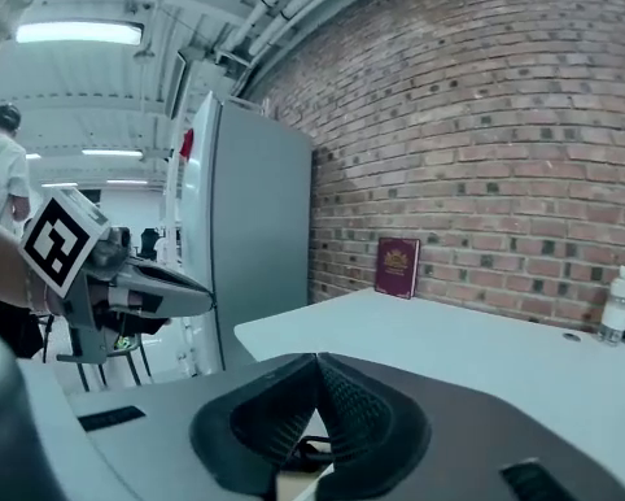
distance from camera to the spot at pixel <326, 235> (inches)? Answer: 41.0 inches
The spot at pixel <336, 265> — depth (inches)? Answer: 39.1 inches
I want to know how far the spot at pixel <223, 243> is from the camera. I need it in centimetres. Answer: 73.4 centimetres
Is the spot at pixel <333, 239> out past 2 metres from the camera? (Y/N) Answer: N
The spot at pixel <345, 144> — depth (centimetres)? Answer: 91.6 centimetres
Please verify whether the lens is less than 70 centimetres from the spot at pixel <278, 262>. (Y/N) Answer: N
